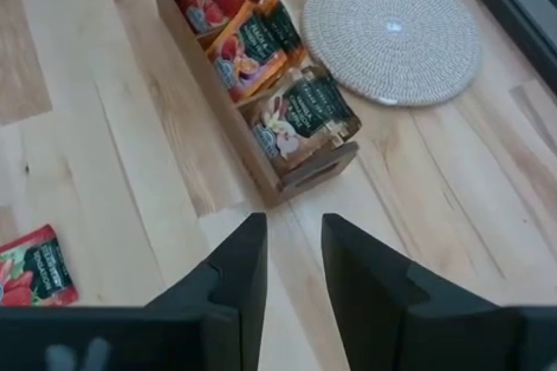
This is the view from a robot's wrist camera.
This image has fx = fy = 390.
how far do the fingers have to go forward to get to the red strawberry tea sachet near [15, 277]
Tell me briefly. About 14.8 centimetres along the axis.
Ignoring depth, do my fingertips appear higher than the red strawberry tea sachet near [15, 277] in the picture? Yes.
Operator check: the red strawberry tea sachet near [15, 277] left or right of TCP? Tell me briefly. Confirmed: left.
